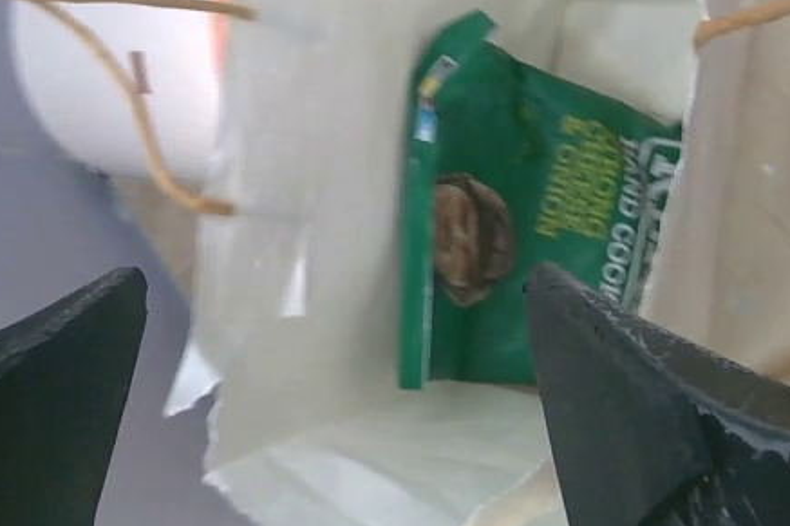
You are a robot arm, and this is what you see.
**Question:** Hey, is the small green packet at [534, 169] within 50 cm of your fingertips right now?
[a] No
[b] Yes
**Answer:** [b] Yes

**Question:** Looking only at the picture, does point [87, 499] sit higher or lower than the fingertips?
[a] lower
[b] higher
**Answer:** [a] lower

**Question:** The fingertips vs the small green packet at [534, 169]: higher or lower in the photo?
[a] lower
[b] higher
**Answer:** [a] lower

